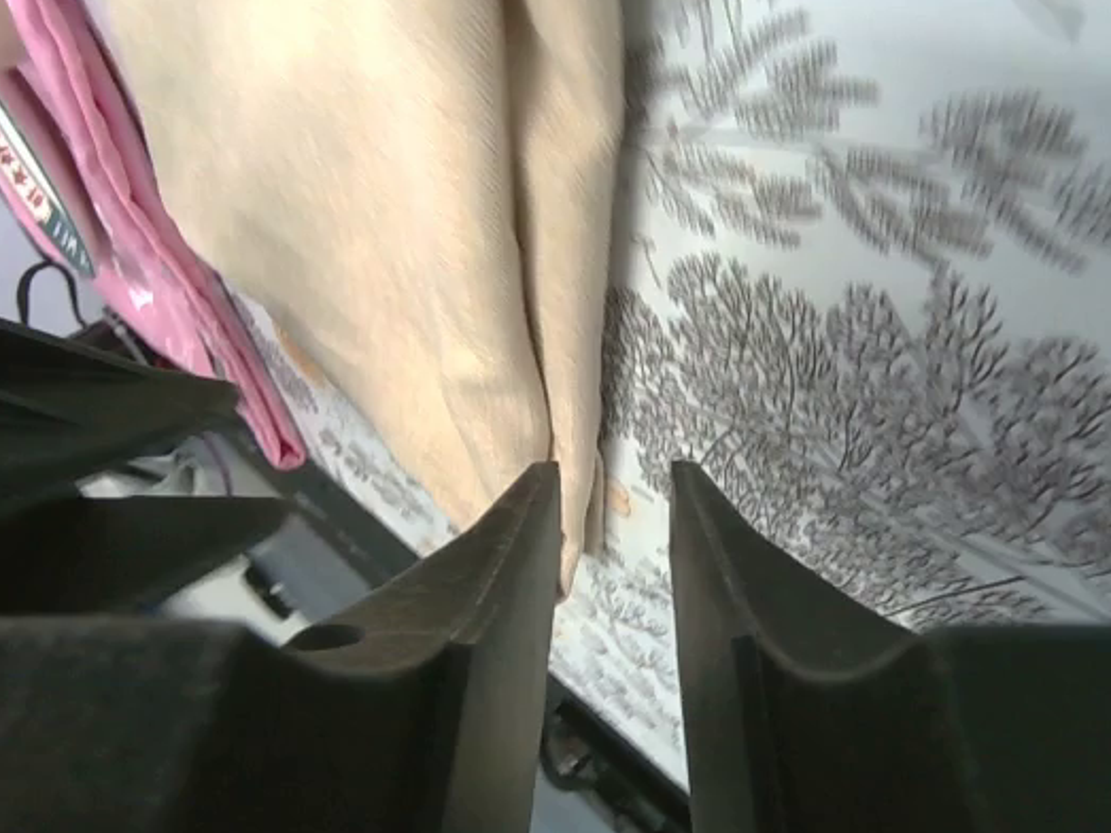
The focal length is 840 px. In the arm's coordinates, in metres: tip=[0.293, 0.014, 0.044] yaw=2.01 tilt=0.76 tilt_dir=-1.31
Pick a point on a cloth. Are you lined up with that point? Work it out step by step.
Cloth: pixel (349, 209)
Going straight down, the gripper lands at: (735, 380)
Gap right in the image ≈ -0.137 m
Gap up in the image ≈ -0.016 m (as if seen from straight overhead; perspective puts the point's pixel above the landing spot)
Image right, in the arm's axes = (cos(yaw), sin(yaw)) = (cos(2.01), sin(2.01)) = (-0.425, 0.905)
Image up, in the arm's axes = (-sin(yaw), cos(yaw)) = (-0.905, -0.425)
Move = gap right × image right + gap up × image up = -0.137 × (-0.425, 0.905) + (-0.016) × (-0.905, -0.425) = (0.073, -0.117) m
Goal = tip + move = (0.293, 0.014) + (0.073, -0.117) = (0.366, -0.103) m
Distance to move = √(0.073² + (-0.117)²) = 0.138 m
Lined up (within 0.02 m)? 0.138 ≥ 0.02, so no
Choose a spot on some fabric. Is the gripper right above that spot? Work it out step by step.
Fabric: pixel (60, 98)
Going straight down, the gripper lands at: (735, 380)
Gap right in the image ≈ -0.332 m
Gap up in the image ≈ -0.035 m (as if seen from straight overhead; perspective puts the point's pixel above the landing spot)
Image right, in the arm's axes = (cos(yaw), sin(yaw)) = (cos(2.01), sin(2.01)) = (-0.425, 0.905)
Image up, in the arm's axes = (-sin(yaw), cos(yaw)) = (-0.905, -0.425)
Move = gap right × image right + gap up × image up = -0.332 × (-0.425, 0.905) + (-0.035) × (-0.905, -0.425) = (0.173, -0.286) m
Goal = tip + move = (0.293, 0.014) + (0.173, -0.286) = (0.466, -0.272) m
Distance to move = √(0.173² + (-0.286)²) = 0.334 m
Lined up (within 0.02 m)? 0.334 ≥ 0.02, so no
